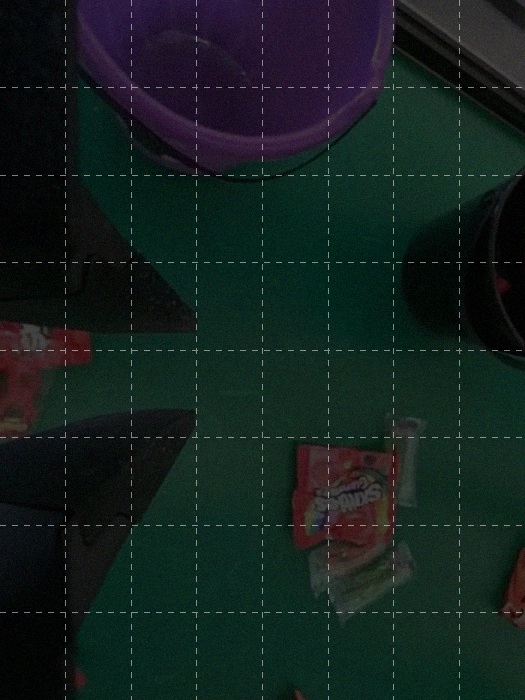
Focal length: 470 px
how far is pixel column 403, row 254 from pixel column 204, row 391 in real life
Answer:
0.203 m
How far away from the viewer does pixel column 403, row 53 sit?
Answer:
0.392 m
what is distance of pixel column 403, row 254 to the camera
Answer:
0.399 m
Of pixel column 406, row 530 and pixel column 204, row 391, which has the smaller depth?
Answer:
pixel column 204, row 391
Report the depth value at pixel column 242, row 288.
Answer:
0.355 m
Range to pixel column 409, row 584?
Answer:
0.413 m
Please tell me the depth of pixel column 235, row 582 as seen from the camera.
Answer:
0.362 m
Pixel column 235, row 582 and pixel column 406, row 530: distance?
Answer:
0.152 m
